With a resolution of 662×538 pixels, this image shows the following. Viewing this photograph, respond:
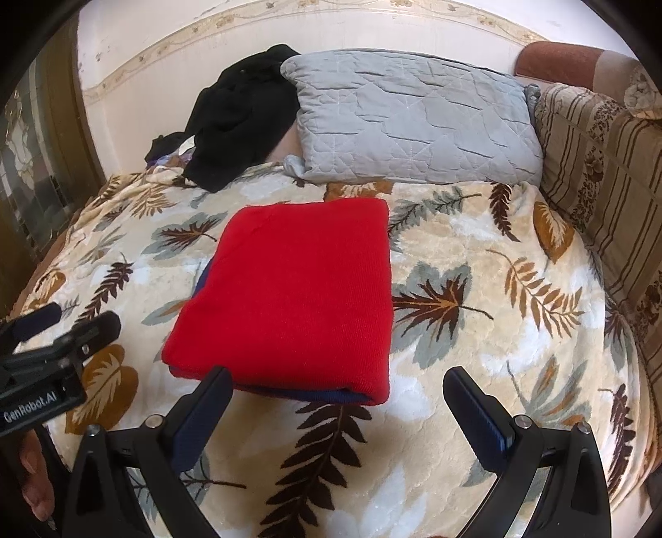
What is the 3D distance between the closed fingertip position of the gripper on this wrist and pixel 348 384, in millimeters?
47

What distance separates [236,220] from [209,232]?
114mm

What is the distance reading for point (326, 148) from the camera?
0.397m

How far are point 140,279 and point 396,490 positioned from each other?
40.1cm

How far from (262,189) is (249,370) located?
0.390 metres

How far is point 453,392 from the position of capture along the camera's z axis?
0.308 ft

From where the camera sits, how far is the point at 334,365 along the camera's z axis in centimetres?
17.3

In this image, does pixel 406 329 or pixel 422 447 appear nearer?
pixel 422 447

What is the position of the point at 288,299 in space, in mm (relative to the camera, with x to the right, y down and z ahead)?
(-39, 7, 210)

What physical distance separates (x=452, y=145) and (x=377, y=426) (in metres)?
0.473

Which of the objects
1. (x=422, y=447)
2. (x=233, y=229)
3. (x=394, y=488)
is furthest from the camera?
(x=233, y=229)

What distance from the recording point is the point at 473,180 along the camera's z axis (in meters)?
0.409

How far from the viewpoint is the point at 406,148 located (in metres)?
0.390

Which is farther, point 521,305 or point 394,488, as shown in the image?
point 521,305

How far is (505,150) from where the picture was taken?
382 millimetres

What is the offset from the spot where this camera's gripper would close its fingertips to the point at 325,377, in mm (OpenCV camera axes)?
(-8, 23, 41)

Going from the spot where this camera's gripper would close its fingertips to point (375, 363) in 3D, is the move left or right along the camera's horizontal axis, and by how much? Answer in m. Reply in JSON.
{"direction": "right", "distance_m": 0.028}

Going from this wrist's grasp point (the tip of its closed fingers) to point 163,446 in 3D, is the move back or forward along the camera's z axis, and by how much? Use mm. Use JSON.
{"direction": "back", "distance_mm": 75}

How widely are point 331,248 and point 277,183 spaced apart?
0.307 metres

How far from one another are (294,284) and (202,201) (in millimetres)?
372

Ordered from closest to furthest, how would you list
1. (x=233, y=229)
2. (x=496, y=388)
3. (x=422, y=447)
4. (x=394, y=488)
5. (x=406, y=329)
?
1. (x=394, y=488)
2. (x=422, y=447)
3. (x=496, y=388)
4. (x=406, y=329)
5. (x=233, y=229)

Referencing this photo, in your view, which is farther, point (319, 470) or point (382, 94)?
point (382, 94)

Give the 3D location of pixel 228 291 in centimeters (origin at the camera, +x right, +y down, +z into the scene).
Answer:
(-9.7, 0.1, 21.7)

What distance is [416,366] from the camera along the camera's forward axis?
0.696 feet

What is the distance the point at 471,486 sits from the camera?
0.130 metres

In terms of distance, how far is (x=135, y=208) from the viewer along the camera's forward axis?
0.447 m

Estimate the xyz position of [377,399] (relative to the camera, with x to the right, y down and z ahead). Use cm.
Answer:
(3.1, 8.0, 17.3)
